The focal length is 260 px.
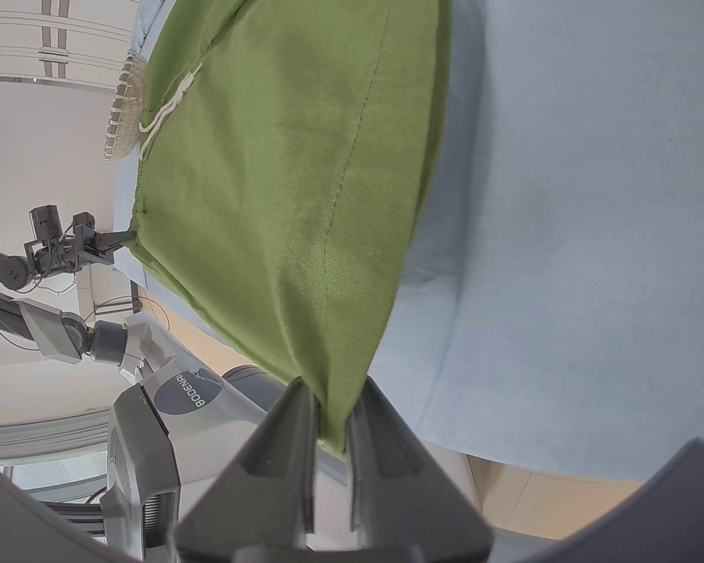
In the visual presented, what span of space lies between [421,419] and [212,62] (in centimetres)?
32.5

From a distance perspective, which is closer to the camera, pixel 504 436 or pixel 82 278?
pixel 504 436

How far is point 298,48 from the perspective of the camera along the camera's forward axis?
3.91 inches

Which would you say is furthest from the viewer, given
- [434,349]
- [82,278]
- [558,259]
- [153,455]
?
[82,278]

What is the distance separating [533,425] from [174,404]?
29.8cm

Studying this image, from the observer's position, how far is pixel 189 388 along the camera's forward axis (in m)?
0.254

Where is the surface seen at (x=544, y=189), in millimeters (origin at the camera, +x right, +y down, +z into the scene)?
(69, -29, 79)

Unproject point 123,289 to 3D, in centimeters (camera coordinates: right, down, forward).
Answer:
(-289.6, 19.7, 266.1)

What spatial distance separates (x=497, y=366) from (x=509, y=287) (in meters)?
0.032

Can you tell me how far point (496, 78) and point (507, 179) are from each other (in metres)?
0.042

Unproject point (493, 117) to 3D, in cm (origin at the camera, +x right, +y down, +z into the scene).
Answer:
(5.6, -6.0, 8.3)

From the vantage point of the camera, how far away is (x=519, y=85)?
0.074 meters

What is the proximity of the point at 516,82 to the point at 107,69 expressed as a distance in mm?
2653

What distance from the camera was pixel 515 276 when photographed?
0.090m

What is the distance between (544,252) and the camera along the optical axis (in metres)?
0.083

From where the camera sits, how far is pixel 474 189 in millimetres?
94

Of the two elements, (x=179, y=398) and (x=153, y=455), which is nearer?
(x=153, y=455)

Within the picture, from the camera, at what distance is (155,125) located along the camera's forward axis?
0.931ft

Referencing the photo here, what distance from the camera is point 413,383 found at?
4.80 inches

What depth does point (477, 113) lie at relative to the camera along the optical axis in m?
0.086

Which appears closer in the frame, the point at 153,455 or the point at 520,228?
the point at 520,228

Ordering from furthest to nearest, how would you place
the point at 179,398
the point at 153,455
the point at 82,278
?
the point at 82,278, the point at 179,398, the point at 153,455

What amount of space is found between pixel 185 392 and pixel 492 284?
0.304 metres
